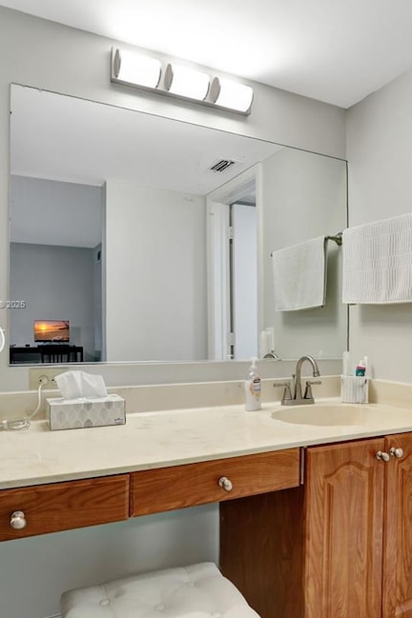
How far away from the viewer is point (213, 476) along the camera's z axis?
1.22 m

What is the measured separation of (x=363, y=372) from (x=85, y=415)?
122 cm

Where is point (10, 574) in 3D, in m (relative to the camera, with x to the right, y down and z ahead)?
(-0.65, 0.89, 1.53)

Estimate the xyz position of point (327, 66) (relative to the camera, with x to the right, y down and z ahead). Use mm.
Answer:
(505, -1011, 1883)

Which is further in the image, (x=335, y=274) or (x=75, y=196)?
(x=335, y=274)

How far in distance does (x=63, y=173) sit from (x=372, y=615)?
73.0 inches

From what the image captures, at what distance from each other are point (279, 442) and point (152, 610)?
0.53m

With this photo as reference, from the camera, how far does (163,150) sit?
6.06 ft

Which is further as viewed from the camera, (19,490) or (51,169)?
(51,169)

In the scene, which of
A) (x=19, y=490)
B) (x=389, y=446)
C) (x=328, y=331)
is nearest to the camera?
(x=19, y=490)

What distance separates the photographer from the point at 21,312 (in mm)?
1571

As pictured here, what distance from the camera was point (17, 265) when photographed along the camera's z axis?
1574 mm

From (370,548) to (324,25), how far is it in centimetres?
182

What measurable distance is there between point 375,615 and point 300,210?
1.61 m

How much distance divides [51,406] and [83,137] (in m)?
0.98

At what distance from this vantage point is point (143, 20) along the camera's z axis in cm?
160

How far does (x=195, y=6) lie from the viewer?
154 cm

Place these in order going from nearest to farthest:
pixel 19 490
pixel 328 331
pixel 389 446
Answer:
pixel 19 490, pixel 389 446, pixel 328 331

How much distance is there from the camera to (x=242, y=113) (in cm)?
196

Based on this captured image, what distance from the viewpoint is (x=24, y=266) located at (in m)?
1.58

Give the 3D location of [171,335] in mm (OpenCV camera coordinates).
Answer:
(-140, 106, 1829)

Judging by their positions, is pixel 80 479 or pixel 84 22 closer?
pixel 80 479

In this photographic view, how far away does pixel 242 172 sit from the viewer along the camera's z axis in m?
2.00
